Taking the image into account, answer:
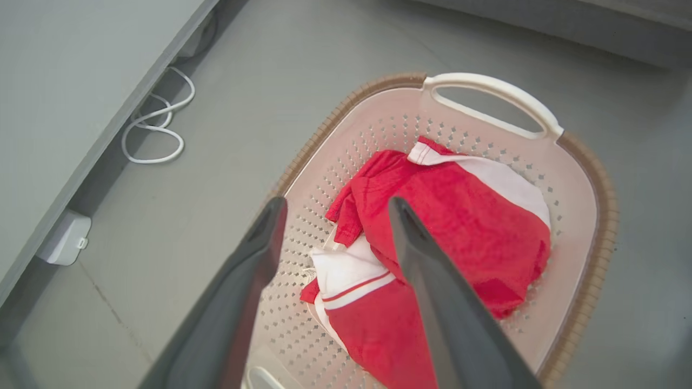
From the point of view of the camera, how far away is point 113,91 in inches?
16.50

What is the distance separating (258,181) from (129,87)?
28.0 centimetres

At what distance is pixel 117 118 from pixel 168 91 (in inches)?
4.89

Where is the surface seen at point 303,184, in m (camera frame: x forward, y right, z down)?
(0.258, -0.041, -0.001)

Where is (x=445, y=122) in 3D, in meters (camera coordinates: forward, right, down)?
(0.261, 0.099, -0.063)

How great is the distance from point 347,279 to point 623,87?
0.439m

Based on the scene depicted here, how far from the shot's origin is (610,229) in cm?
16.7

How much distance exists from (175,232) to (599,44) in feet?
2.151

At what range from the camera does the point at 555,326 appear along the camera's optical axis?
0.169m

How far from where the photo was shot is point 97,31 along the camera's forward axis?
0.366 meters

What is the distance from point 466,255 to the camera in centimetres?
23.7

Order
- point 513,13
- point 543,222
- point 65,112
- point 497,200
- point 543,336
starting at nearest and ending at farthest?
point 543,336
point 543,222
point 497,200
point 513,13
point 65,112

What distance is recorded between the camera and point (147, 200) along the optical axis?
46.5 centimetres

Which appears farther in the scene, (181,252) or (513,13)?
(181,252)

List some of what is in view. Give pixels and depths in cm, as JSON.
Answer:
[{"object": "small white box", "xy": [62, 241], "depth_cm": 44.4}, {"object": "basket", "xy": [600, 215], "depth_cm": 17.6}, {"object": "clothing", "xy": [465, 215], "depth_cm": 25.6}]

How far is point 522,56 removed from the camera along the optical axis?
385 mm

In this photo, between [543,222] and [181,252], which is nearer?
[543,222]

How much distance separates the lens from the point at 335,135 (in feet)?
0.842
